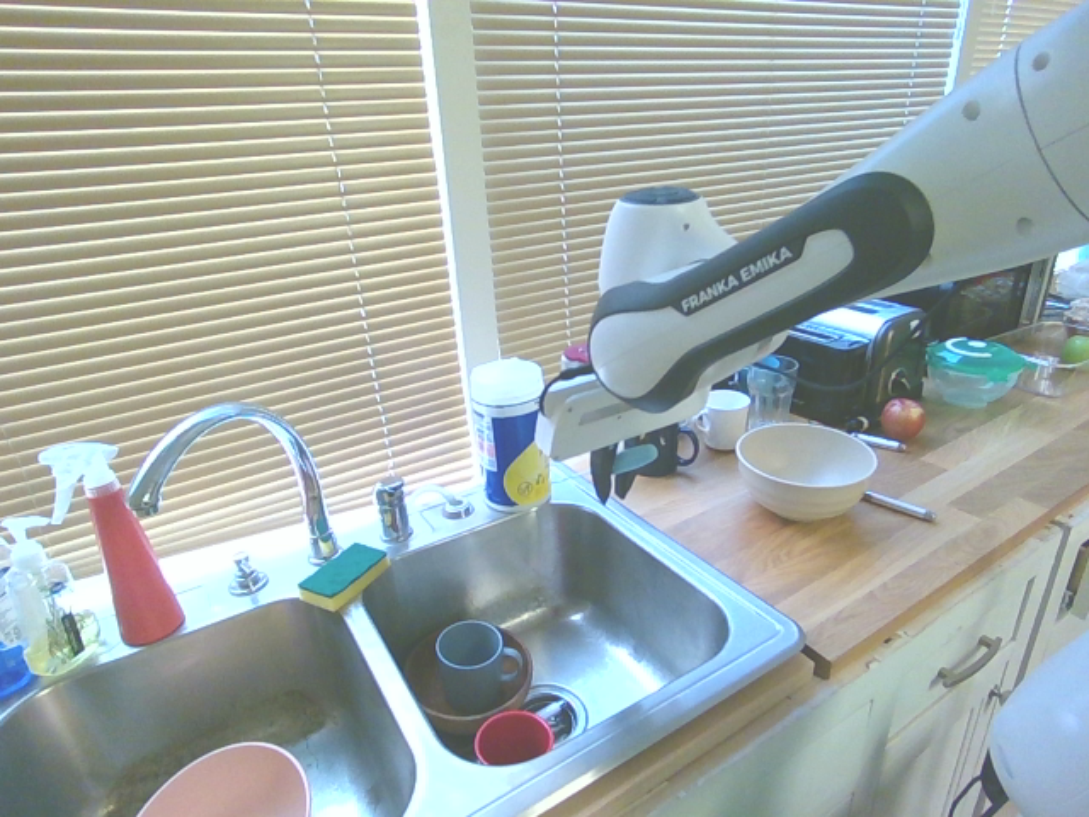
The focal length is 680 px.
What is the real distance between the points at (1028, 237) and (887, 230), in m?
0.074
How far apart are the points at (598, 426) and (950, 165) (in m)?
0.386
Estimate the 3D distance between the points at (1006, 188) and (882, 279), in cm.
7.1
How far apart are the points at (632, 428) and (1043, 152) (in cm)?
42.7
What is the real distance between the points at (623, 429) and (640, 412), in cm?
2.5
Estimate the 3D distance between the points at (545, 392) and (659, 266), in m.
0.156
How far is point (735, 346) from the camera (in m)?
0.447
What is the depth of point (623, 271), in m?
0.583
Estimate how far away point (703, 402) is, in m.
0.737
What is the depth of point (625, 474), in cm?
75.4
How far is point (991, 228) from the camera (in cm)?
36.0
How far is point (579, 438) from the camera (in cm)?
67.2
